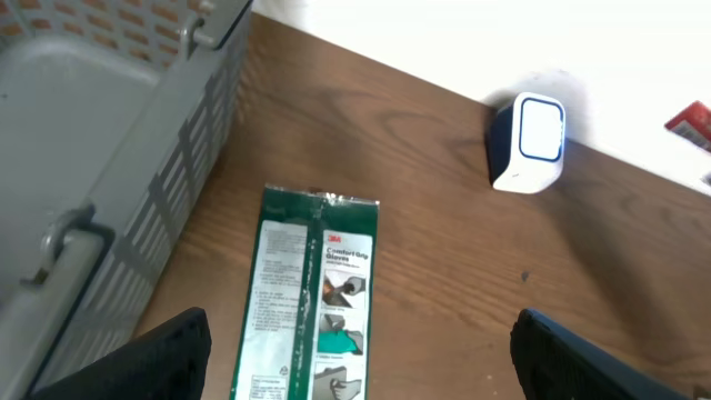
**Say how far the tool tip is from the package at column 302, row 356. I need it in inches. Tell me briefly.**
Close to 12.5 inches.

